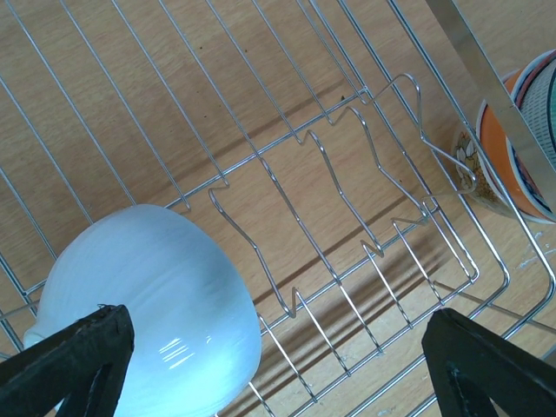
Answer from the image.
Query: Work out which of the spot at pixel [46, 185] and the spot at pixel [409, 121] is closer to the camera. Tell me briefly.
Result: The spot at pixel [46, 185], it seems.
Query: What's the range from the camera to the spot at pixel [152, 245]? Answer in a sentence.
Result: The spot at pixel [152, 245] sits about 14.7cm away.
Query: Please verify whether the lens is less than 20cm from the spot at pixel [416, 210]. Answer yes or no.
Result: no
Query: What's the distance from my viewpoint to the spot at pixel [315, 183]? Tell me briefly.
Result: 27.8cm, roughly.
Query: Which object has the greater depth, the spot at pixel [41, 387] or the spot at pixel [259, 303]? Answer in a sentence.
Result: The spot at pixel [259, 303] is further.
